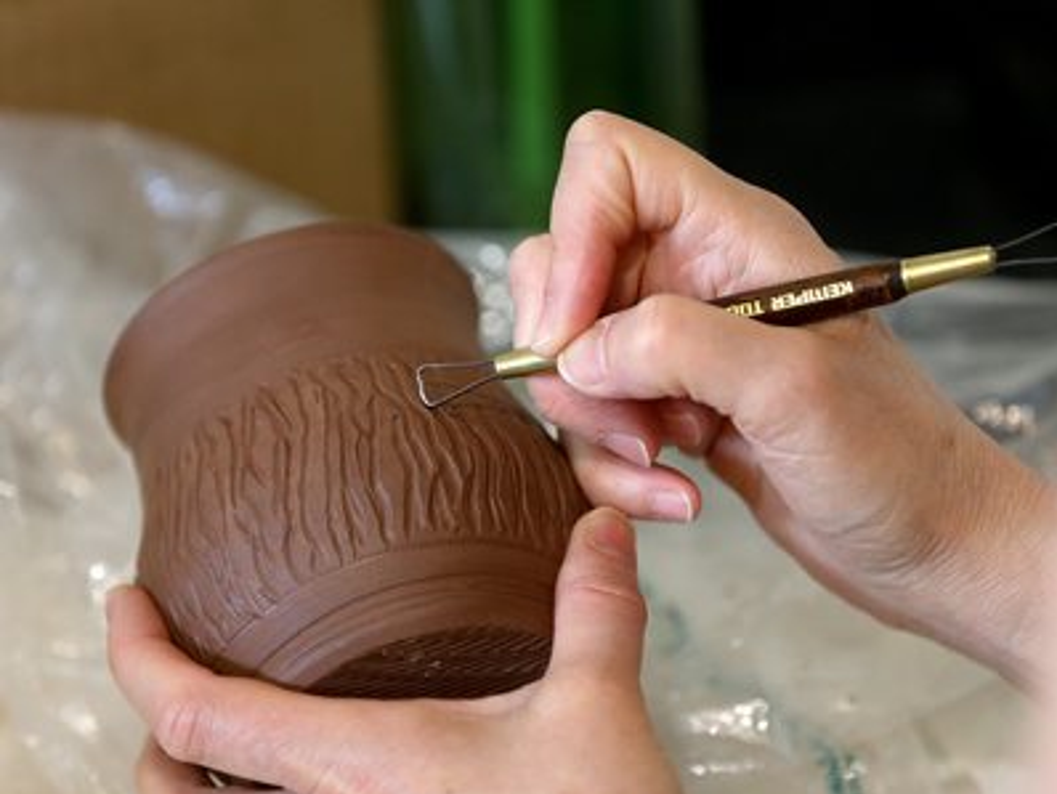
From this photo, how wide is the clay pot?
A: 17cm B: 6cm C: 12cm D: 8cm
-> D
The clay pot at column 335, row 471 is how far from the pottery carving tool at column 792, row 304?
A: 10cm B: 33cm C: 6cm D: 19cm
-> A
